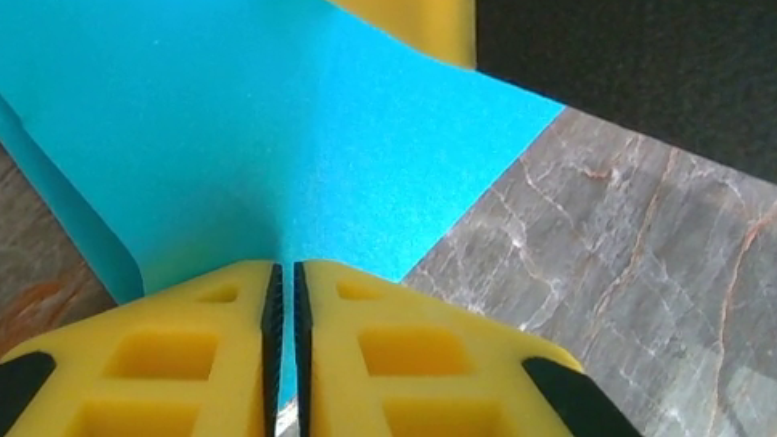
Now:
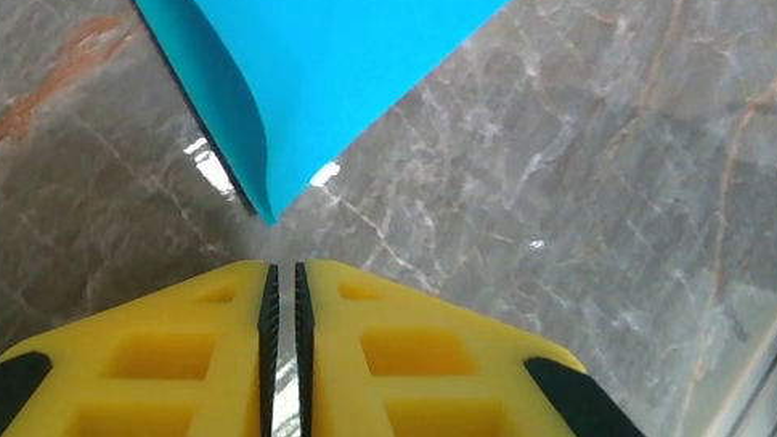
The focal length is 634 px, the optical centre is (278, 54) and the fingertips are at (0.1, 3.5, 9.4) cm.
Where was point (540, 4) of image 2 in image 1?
[528, 173]
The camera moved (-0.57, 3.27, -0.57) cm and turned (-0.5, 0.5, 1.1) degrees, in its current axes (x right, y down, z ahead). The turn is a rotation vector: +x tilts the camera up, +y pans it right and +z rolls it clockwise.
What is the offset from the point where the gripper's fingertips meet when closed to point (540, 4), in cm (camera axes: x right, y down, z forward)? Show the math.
Match in image 1: (528, 173)
Lens distortion: small
With the camera's turn undone = (528, 173) rotated by (0.5, -0.5, -1.1) degrees = (523, 162)
Parallax in y = 162 - 4 = 158 px
Pixels from centre = 162 - 54 = 108 px
Depth = (focal length * move down - pixels from centre * move ahead) / parallax = (634 * 3.27 - 108 * (-0.57)) / 158 = (2073.18 - (-61.56)) / 158 = 2134.74 / 158 = 13.5 cm
Right of the camera = (x - centre x) * depth / focal length = (540 - 278) * 13.5 / 634 = 5.6 cm
Down from the camera = (y - centre y) * depth / focal length = (4 - 54) * 13.5 / 634 = -1.1 cm
From the fingertips = (right, down, depth) - fingertips = (5.6, -1.1, 13.5) - (0.1, 3.5, 9.4) = (5.5, -4.6, 4.1) cm
Between the fingers? no
